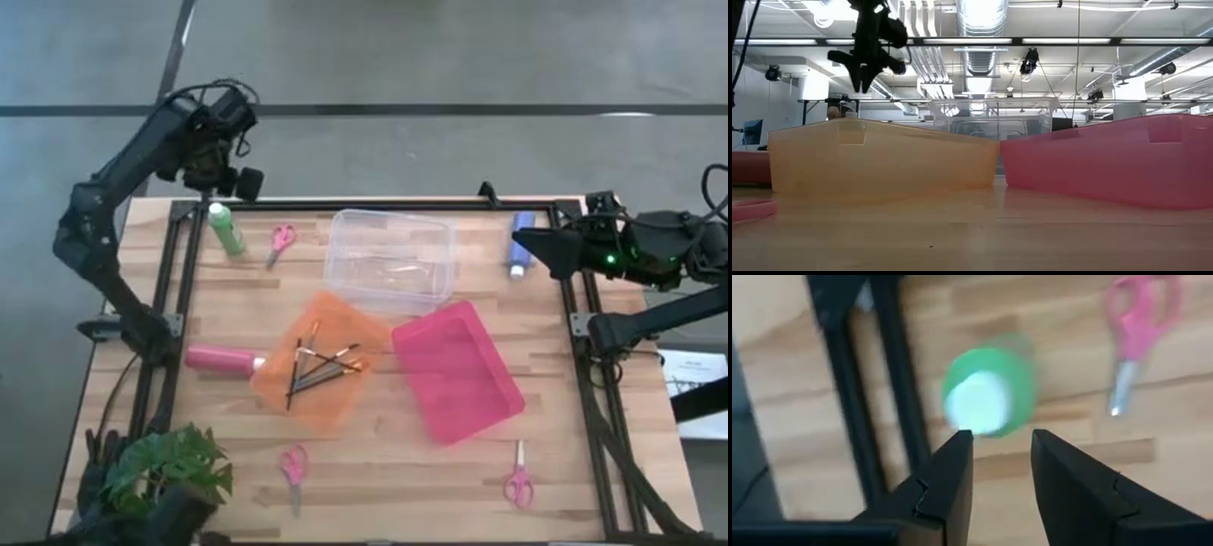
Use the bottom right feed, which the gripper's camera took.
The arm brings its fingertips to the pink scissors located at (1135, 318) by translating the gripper 12.3cm right, 0.5cm up and 19.2cm forward.
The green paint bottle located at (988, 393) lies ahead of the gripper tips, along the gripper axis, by 5.3cm.
